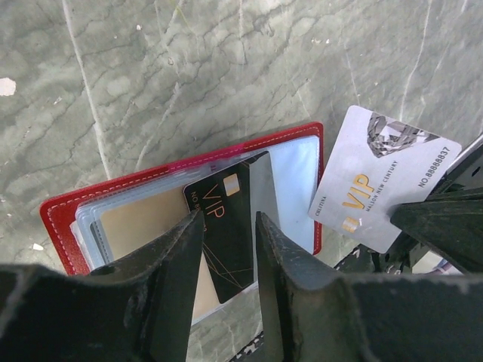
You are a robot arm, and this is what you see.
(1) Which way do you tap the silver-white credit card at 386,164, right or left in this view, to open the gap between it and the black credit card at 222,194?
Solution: right
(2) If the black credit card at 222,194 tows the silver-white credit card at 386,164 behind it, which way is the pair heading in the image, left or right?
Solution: left
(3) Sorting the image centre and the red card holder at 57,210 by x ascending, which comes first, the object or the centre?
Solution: the object
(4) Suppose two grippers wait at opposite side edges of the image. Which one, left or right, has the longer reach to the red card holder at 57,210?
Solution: right
